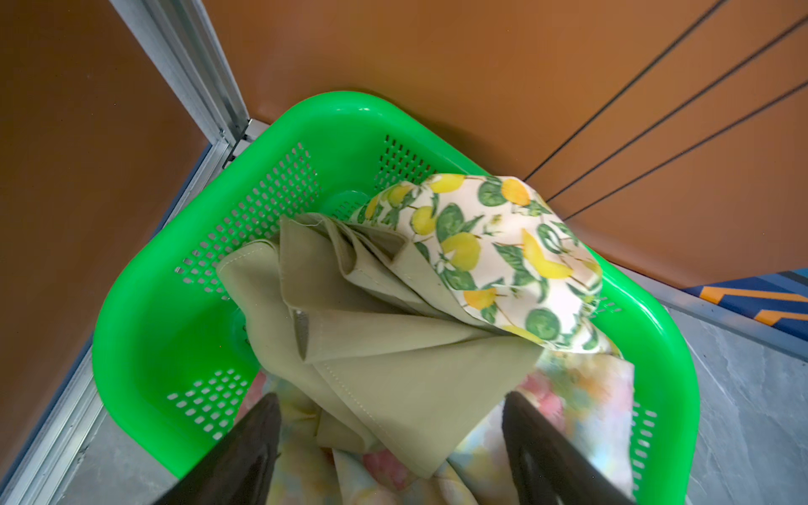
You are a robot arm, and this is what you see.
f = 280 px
which object is farther from the fingertips, the pastel flowered skirt located at column 568, row 394 or the lemon-print skirt located at column 503, row 253? just the name please.
pastel flowered skirt
Based on the photo, which is farther from the gripper's fingertips: the olive-green skirt located at column 394, row 349 or the green basket located at column 144, row 306?
green basket
